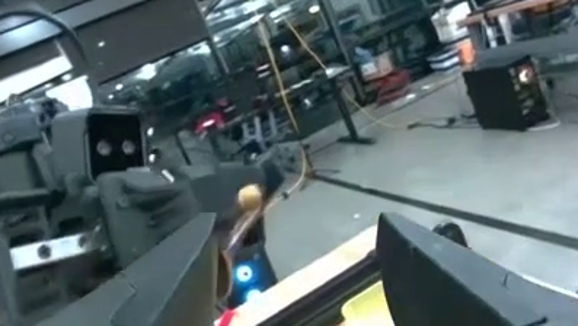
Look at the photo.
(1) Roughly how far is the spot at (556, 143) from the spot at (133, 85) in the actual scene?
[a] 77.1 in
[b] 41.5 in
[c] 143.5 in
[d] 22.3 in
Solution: c
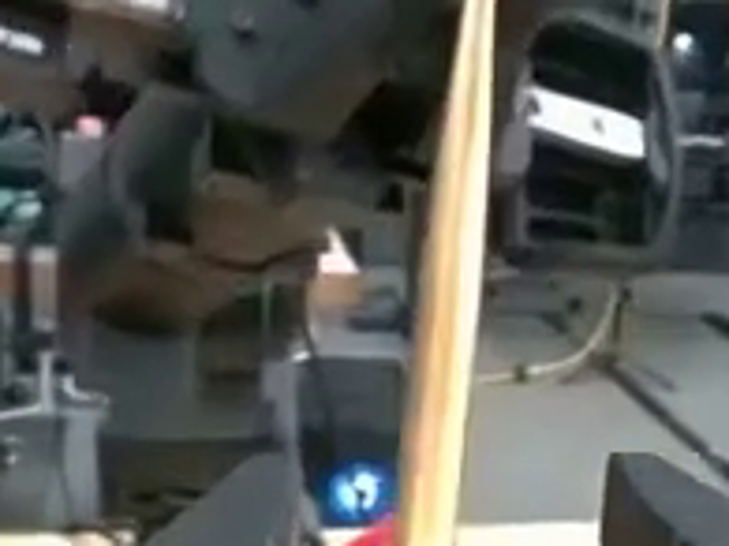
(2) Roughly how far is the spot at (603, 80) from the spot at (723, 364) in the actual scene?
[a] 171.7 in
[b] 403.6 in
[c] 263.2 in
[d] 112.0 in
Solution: a
